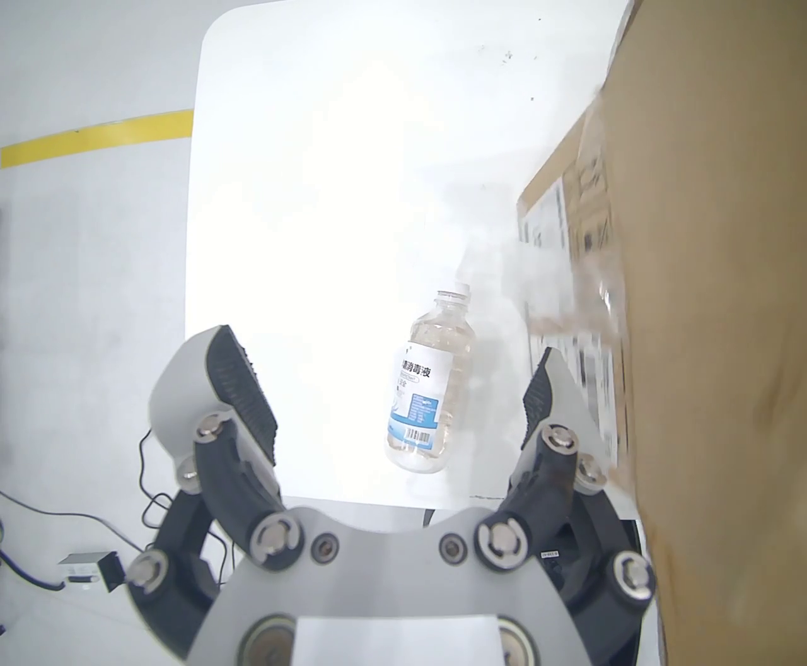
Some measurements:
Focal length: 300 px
To fit around the bottle, the fingers should spread six centimetres.
The estimated length of the bottle is eighteen centimetres.
